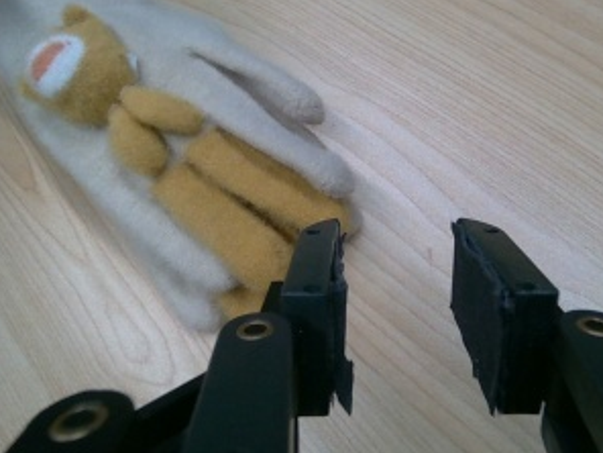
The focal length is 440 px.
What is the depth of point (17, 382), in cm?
16.8
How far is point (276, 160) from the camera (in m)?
0.167
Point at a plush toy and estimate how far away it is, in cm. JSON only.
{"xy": [212, 200], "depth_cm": 16.7}
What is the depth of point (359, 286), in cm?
17.2
